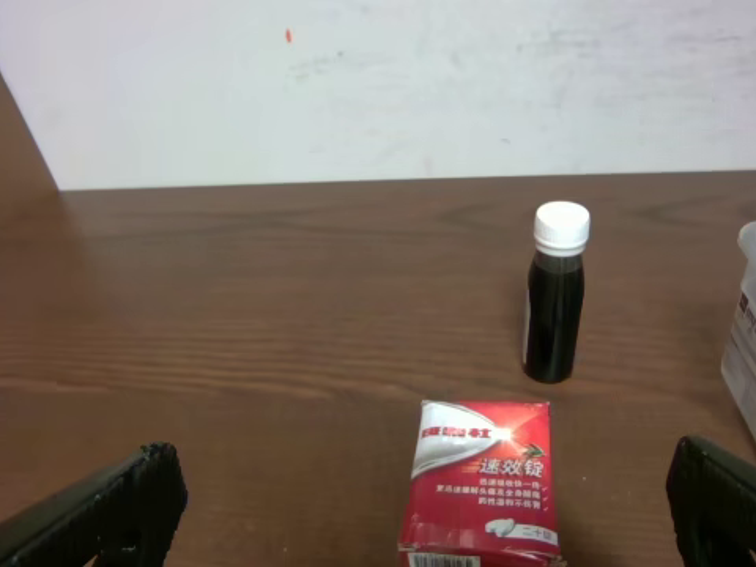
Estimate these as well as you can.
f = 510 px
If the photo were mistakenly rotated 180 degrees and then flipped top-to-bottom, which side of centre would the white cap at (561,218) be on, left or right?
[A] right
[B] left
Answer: [B] left
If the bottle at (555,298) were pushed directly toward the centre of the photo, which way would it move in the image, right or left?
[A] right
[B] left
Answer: [B] left
